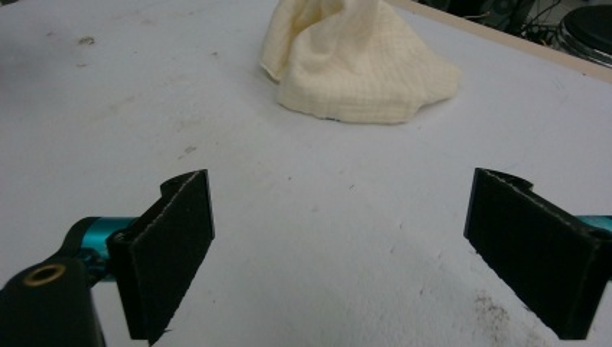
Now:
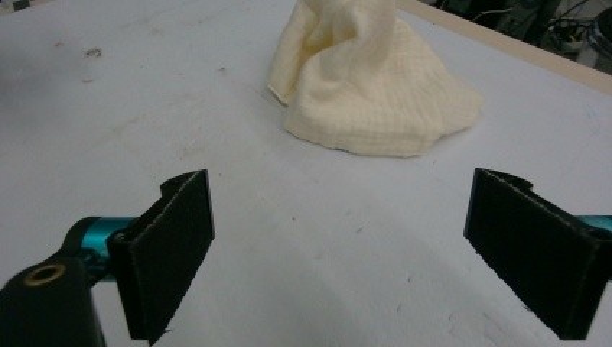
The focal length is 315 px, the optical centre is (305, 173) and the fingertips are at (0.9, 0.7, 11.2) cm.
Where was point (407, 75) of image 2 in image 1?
[391, 52]
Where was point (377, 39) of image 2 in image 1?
[362, 14]
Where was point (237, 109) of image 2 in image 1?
[231, 87]
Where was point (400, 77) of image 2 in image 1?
[384, 54]
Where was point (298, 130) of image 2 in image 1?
[290, 102]
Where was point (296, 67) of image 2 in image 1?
[287, 45]
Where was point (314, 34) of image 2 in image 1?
[303, 13]
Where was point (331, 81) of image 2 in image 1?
[320, 53]
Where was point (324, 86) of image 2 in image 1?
[314, 57]
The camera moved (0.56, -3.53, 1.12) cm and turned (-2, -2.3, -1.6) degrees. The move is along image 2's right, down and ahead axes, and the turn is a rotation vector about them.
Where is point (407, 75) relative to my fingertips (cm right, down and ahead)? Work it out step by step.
In image 1: (391, 52)
Lens distortion: small
With the camera's turn undone = (391, 52) rotated by (2, 2.3, 1.6) degrees = (410, 40)
Disparity in y = 40 - 75 = -35 px
Pixels from centre = 40 - 173 = -133 px
Depth = (focal length * move down - pixels from centre * move ahead) / disparity = (315 * (-3.53) - (-133) * 1.12) / (-35) = (-1111.95 - (-148.96)) / (-35) = -962.99 / (-35) = 27.5 cm
Right of the camera = (x - centre x) * depth / focal length = (407 - 305) * 27.5 / 315 = 8.9 cm
Down from the camera = (y - centre y) * depth / focal length = (75 - 173) * 27.5 / 315 = -8.6 cm
Offset = (right, down, depth) - fingertips = (8.9, -8.6, 27.5) - (0.9, 0.7, 11.2) = (8.0, -9.3, 16.3) cm
Between the fingers? no
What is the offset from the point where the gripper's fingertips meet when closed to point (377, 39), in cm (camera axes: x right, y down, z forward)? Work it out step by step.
In image 1: (362, 14)
Lens distortion: small
With the camera's turn undone = (362, 14) rotated by (2, 2.3, 1.6) degrees = (381, 0)
Disparity in y = 0 - 39 = -39 px
Pixels from centre = 0 - 173 = -173 px
Depth = (focal length * move down - pixels from centre * move ahead) / disparity = (315 * (-3.53) - (-173) * 1.12) / (-39) = (-1111.95 - (-193.76)) / (-39) = -918.19 / (-39) = 23.5 cm
Right of the camera = (x - centre x) * depth / focal length = (377 - 305) * 23.5 / 315 = 5.4 cm
Down from the camera = (y - centre y) * depth / focal length = (39 - 173) * 23.5 / 315 = -10.0 cm
Offset = (right, down, depth) - fingertips = (5.4, -10.0, 23.5) - (0.9, 0.7, 11.2) = (4.5, -10.7, 12.3) cm
Between the fingers? no
